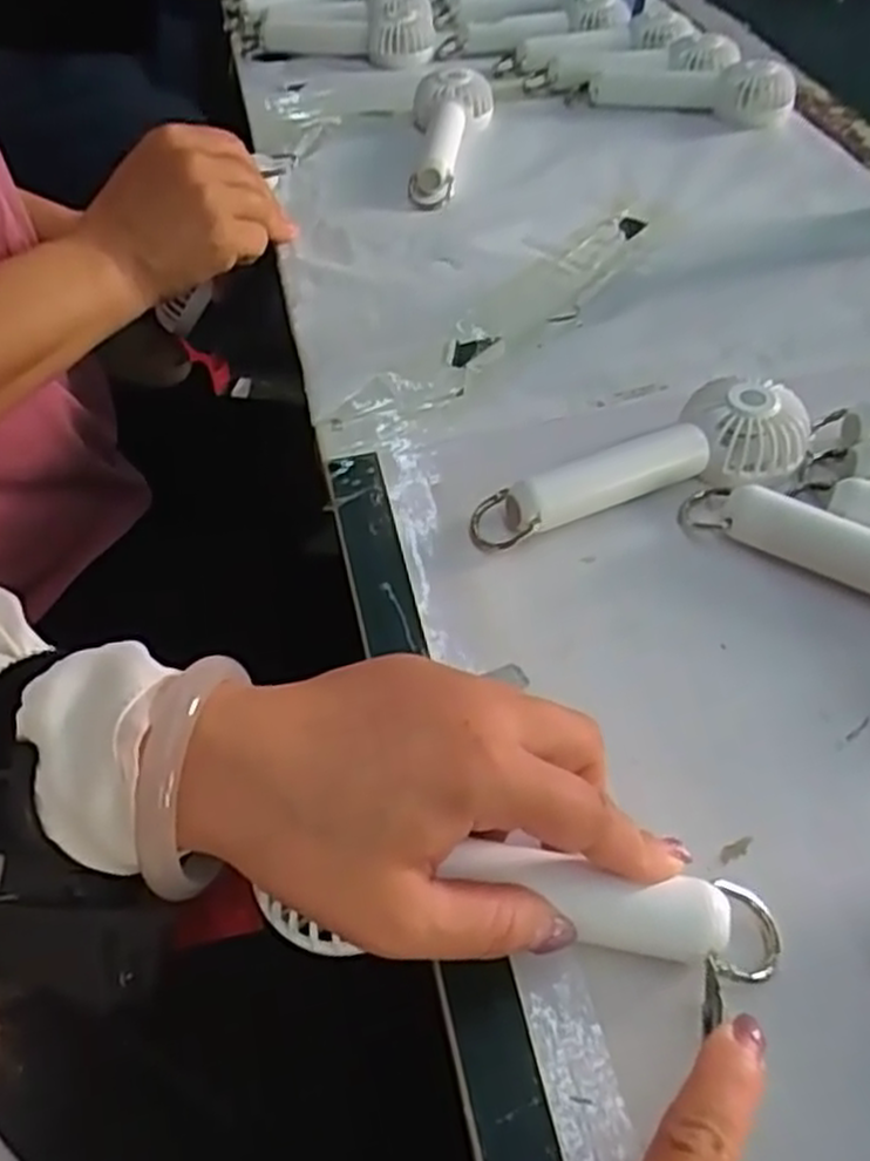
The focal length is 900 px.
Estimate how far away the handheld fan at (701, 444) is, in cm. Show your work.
Endpoints: (474, 510), (810, 424)
True size ≈ 15.8 cm
Apparent size = √((810 - 474)² + (510 - 424)²) = 347 px
Depth = focal length · true size / apparent size = 900 · 15.8 / 347 = 41.0 cm
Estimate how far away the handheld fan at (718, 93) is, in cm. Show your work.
Endpoints: (588, 93), (796, 93)
True size ≈ 15.7 cm
Apparent size = 796 - 588 = 208 px
Depth = focal length · true size / apparent size = 900 · 15.7 / 208 = 67.9 cm
